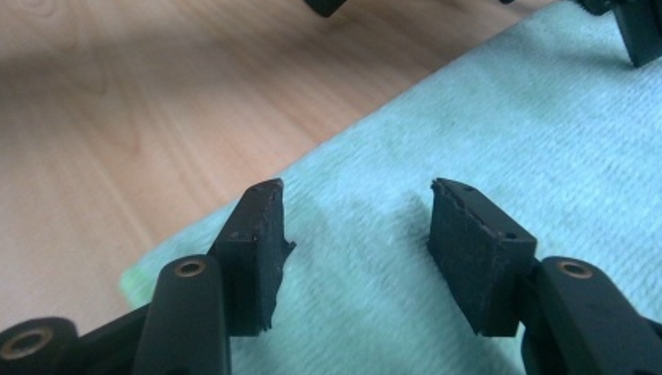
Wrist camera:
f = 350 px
Operator: Tell me the distance from the camera to the surface at (x=475, y=27).
Robot: Roughly 17.0 cm
Operator: Camera-wise, the surface at (x=277, y=166) or the surface at (x=572, y=70), which is closer?
Robot: The surface at (x=277, y=166)
Operator: Give me the difference in range between the surface at (x=597, y=19) and the surface at (x=213, y=126), the first being farther.
Robot: Roughly 3.1 cm
Operator: Depth to the surface at (x=378, y=167), please.
Robot: Roughly 12.7 cm
